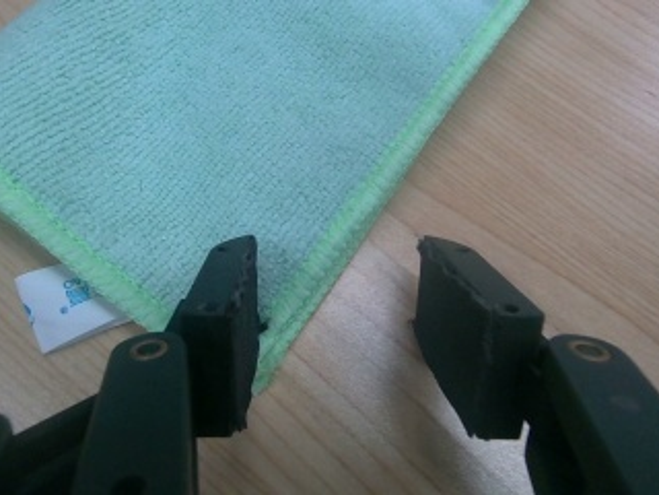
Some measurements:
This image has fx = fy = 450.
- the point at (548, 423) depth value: 7cm
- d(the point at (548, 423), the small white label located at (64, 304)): 11cm
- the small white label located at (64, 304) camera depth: 11cm
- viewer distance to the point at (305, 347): 11cm
